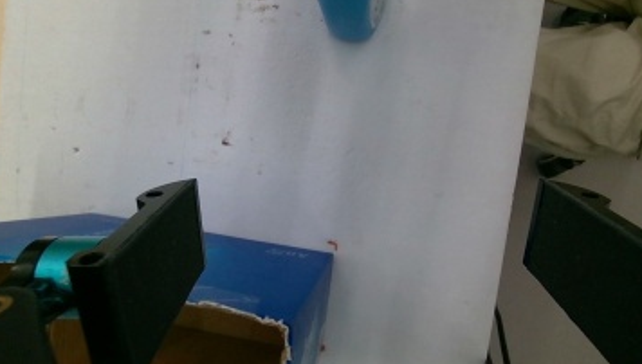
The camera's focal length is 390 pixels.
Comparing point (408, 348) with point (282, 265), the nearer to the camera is point (282, 265).
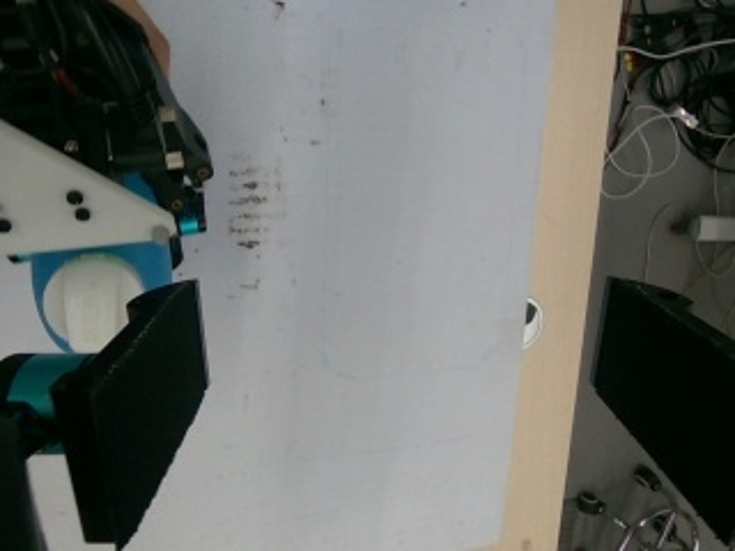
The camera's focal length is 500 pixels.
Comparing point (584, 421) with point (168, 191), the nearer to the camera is point (168, 191).
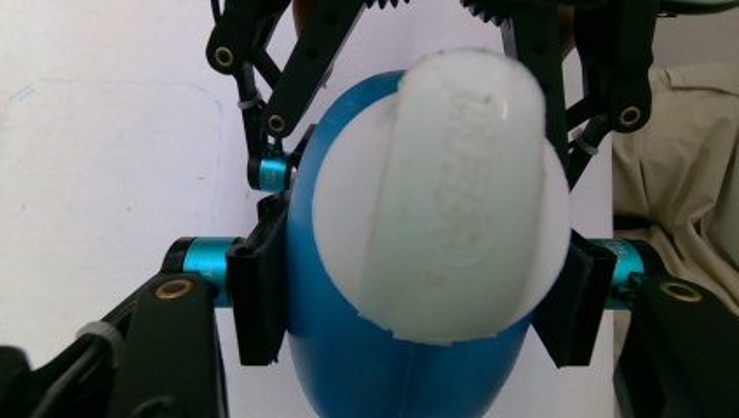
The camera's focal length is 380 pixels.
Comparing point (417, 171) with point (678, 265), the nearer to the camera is point (417, 171).
